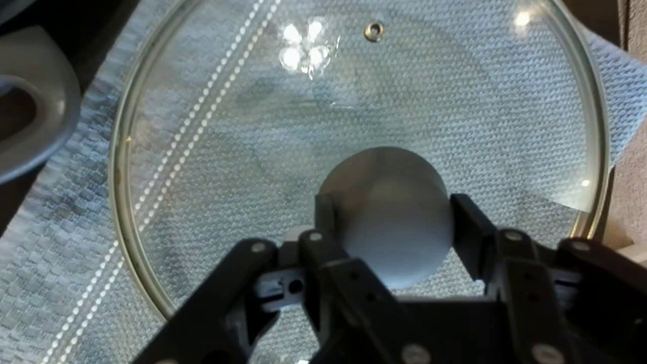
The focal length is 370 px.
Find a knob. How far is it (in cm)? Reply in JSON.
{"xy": [386, 242], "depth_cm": 14.9}
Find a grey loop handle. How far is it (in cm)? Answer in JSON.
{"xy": [46, 101], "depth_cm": 20.3}
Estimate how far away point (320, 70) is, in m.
0.245
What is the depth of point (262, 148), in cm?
24.5
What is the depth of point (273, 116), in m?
0.243
